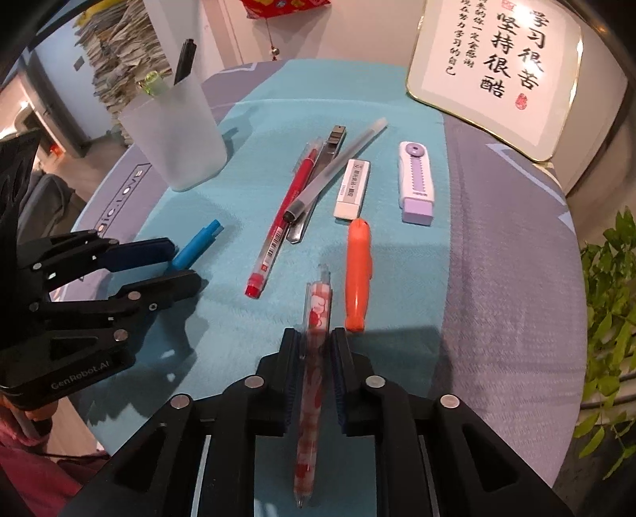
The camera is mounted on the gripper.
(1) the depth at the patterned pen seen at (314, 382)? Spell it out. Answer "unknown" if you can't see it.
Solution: eleven centimetres
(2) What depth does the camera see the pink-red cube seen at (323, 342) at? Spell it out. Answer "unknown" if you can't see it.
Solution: unknown
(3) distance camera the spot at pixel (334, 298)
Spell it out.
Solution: fourteen centimetres
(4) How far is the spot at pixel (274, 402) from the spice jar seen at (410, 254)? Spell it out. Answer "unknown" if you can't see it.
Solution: unknown
